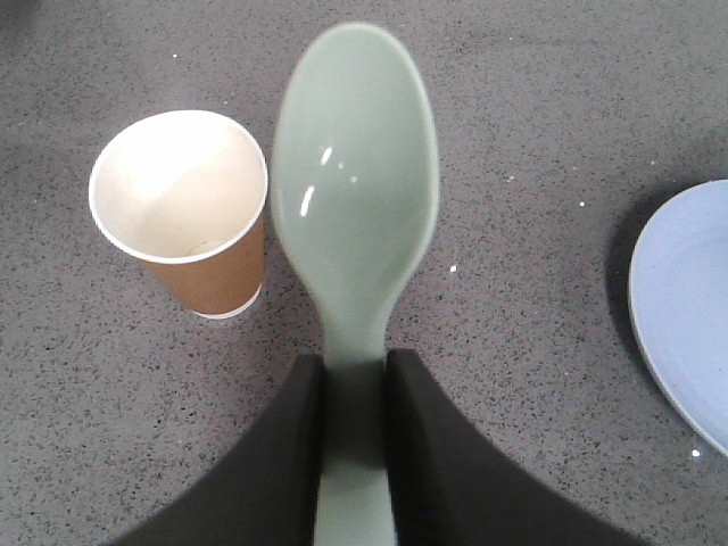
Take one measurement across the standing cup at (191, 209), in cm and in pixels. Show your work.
Actual span ≈ 8.3 cm
Opposite edges: (144, 264), (254, 137)
Apparent span = sqrt((254 - 144)^2 + (264 - 137)^2) = 168 px
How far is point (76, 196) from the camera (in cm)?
41.7
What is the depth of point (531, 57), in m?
0.505
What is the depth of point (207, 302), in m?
0.334
